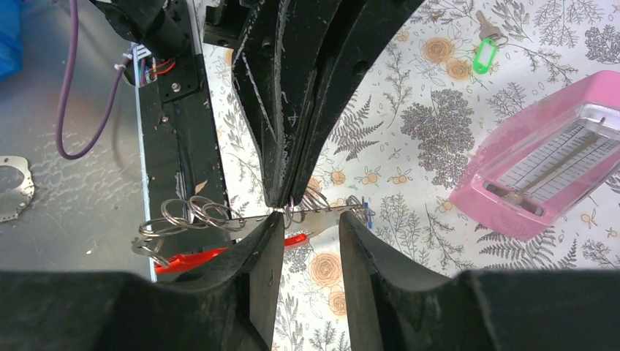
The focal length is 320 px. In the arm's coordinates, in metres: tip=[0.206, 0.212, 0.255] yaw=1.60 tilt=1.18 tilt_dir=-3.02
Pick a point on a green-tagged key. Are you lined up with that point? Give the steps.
Green-tagged key: pixel (487, 50)
Where the gripper would land if it went straight down: (361, 251)
Offset right in the image: about 0.176 m
Offset up in the image: about 0.251 m
Image right, in the arm's axes = (cos(yaw), sin(yaw)) = (cos(1.60), sin(1.60)) = (-0.029, 1.000)
Image up, in the arm's axes = (-sin(yaw), cos(yaw)) = (-1.000, -0.029)
Move = offset right * image right + offset up * image up = 0.176 * (-0.029, 1.000) + 0.251 * (-1.000, -0.029) = (-0.256, 0.169) m
New position = tip + move = (0.206, 0.212) + (-0.256, 0.169) = (-0.050, 0.381) m
Length of the move = sqrt((-0.256)^2 + 0.169^2) = 0.307 m
Lined up (within 0.02 m)? 0.307 >= 0.02, so no
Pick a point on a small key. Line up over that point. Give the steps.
Small key: pixel (489, 31)
Where the gripper would land if it went straight down: (361, 251)
Offset right in the image: about 0.184 m
Offset up in the image: about 0.281 m
Image right, in the arm's axes = (cos(yaw), sin(yaw)) = (cos(1.60), sin(1.60)) = (-0.029, 1.000)
Image up, in the arm's axes = (-sin(yaw), cos(yaw)) = (-1.000, -0.029)
Move = offset right * image right + offset up * image up = 0.184 * (-0.029, 1.000) + 0.281 * (-1.000, -0.029) = (-0.286, 0.176) m
New position = tip + move = (0.206, 0.212) + (-0.286, 0.176) = (-0.080, 0.388) m
Length of the move = sqrt((-0.286)^2 + 0.176^2) = 0.336 m
Lined up before the move (within 0.02 m)? 0.336 >= 0.02, so no
